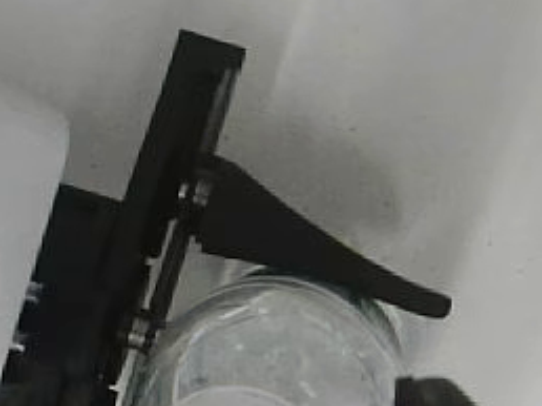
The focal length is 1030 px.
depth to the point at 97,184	307 mm
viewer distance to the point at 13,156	182 mm
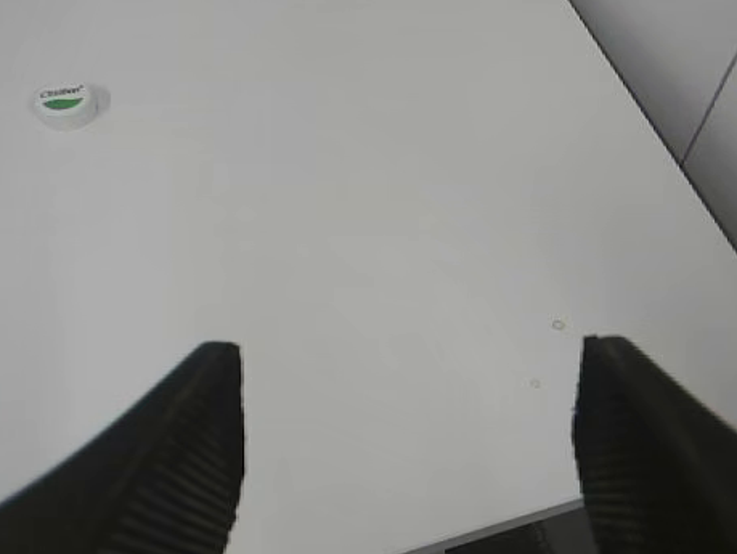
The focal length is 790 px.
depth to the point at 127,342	391 mm
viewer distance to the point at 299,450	359 mm
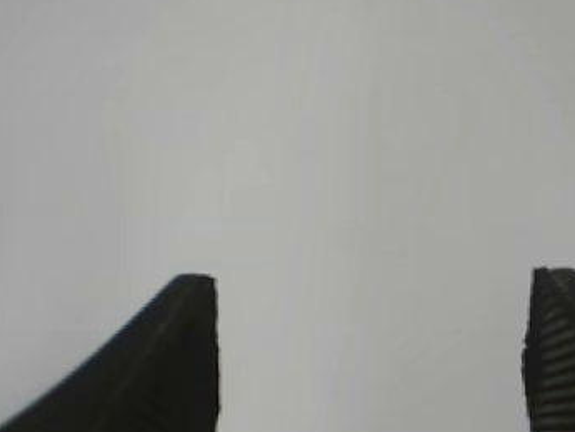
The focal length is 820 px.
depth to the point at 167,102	399 mm
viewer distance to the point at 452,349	317 mm
